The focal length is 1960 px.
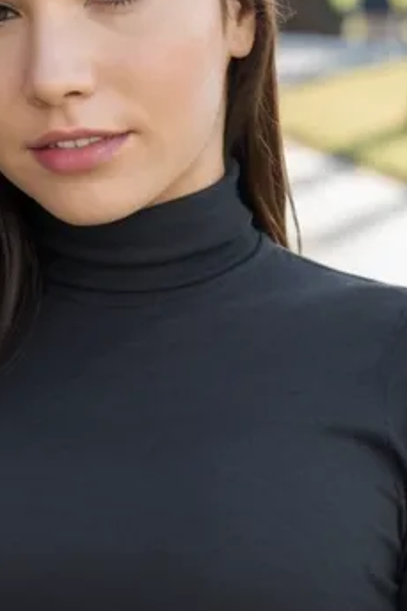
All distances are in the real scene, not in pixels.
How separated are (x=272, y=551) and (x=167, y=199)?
0.46 meters

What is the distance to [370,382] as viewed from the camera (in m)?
1.85

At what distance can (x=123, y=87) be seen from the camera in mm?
1928

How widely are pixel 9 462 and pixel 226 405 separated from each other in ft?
0.70

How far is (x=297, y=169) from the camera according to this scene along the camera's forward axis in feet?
44.2

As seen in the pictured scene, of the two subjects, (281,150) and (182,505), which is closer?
(182,505)

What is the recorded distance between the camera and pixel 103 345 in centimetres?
197

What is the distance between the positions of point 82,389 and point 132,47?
34 cm

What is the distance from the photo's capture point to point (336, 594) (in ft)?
5.81

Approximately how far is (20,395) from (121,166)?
0.25 metres

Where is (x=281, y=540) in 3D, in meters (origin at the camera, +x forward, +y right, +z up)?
(1.78, 0.07, -0.21)

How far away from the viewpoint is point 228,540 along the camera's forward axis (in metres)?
1.78

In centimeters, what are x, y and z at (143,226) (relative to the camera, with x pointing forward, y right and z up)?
(205, -6, 8)

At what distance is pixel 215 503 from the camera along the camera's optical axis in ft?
5.92

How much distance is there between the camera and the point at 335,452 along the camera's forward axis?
5.99 feet

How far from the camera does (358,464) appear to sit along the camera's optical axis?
1.81 meters

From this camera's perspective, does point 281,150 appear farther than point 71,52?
Yes

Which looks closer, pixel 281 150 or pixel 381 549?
pixel 381 549

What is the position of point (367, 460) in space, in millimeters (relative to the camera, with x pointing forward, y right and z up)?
(1818, 151, -143)

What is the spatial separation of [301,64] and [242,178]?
23596 millimetres

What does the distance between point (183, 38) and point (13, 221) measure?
304 mm
